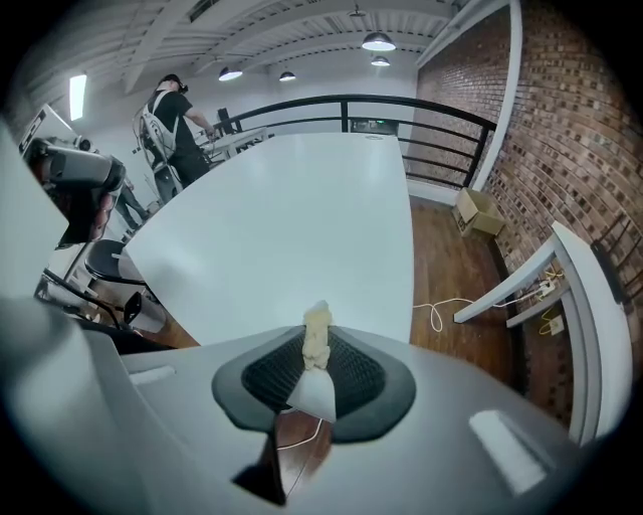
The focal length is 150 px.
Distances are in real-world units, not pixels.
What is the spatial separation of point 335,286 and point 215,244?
166mm

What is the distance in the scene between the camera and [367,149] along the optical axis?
14.67 inches

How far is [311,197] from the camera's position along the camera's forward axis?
22.8 cm

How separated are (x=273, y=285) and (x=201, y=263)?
0.110 meters

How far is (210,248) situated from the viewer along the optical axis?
0.575ft

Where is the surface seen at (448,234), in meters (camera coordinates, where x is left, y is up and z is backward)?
(-1.101, 0.153, -1.068)

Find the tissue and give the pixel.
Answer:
(316, 339)

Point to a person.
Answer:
(171, 115)

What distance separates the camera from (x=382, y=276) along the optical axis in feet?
0.430

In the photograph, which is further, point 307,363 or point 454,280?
point 454,280

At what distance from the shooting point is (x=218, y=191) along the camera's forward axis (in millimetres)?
295

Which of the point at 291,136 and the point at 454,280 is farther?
the point at 454,280

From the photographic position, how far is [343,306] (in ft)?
0.381

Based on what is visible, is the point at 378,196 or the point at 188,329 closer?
the point at 188,329

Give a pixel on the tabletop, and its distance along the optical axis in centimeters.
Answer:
(291, 212), 20.7 centimeters

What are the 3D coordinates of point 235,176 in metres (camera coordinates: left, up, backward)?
(0.220, 0.197, -0.338)

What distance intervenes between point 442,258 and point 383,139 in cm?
94.9

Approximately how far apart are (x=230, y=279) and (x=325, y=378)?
12.6 centimetres

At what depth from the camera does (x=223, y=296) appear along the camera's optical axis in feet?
0.423

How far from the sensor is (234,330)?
11.4cm
